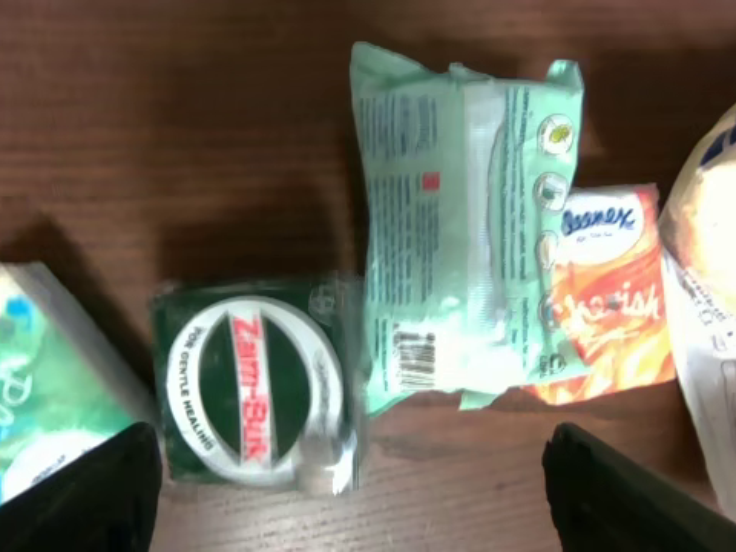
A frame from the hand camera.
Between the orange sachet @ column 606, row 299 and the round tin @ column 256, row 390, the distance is 12.2 cm.
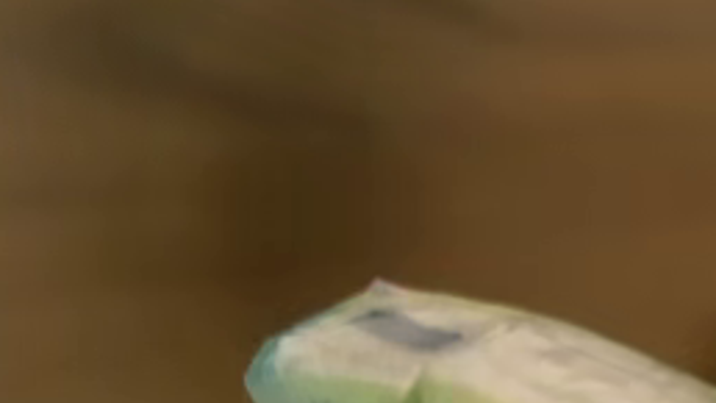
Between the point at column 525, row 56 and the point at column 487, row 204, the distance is 4.4 cm.
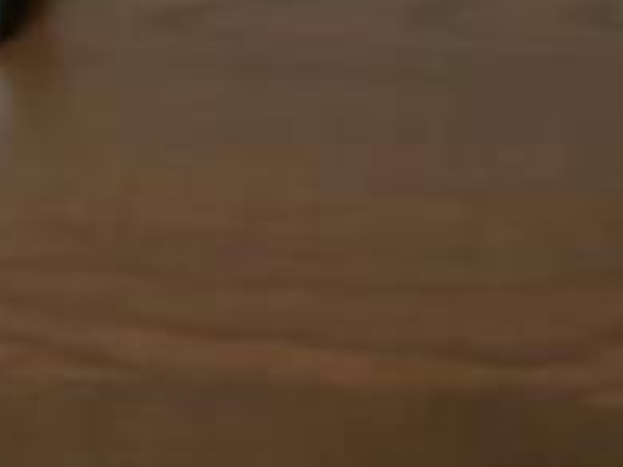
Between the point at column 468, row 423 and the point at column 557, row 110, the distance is 18.0 cm.
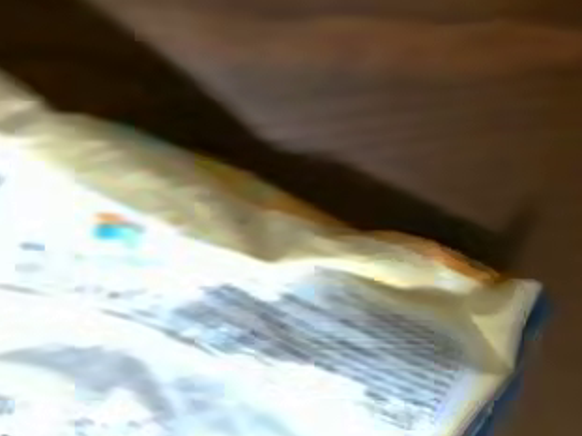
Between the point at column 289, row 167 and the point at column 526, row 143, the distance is 7.5 cm.
